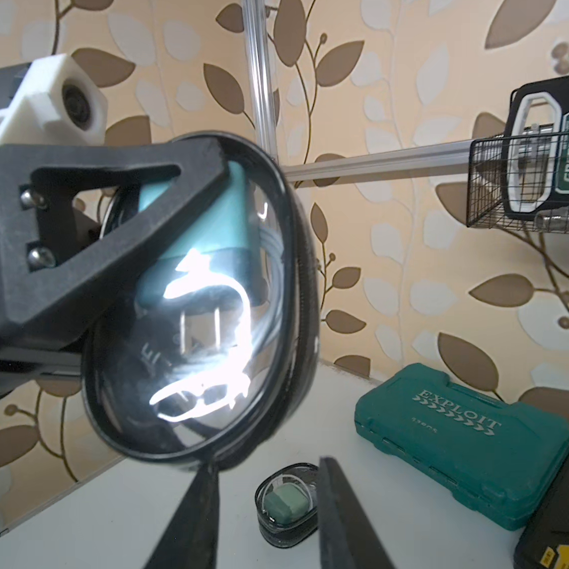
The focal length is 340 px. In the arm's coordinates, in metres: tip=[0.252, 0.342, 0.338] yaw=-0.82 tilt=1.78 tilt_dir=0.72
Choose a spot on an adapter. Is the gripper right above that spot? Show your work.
Adapter: at (220, 222)
Going straight down, the gripper lands at: (262, 481)
Offset right in the picture: about -0.005 m
Offset up in the picture: about 0.036 m
Picture right, in the arm's axes = (cos(yaw), sin(yaw)) = (cos(-0.82), sin(-0.82)) = (0.682, -0.731)
Picture up, in the arm's axes = (-sin(yaw), cos(yaw)) = (0.731, 0.682)
Move = offset right * picture right + offset up * picture up = -0.005 * (0.682, -0.731) + 0.036 * (0.731, 0.682) = (0.023, 0.028) m
New position = tip + move = (0.252, 0.342) + (0.023, 0.028) = (0.275, 0.370) m
Distance to move = sqrt(0.023^2 + 0.028^2) = 0.036 m
Lined up (within 0.02 m)? 0.036 >= 0.02, so no
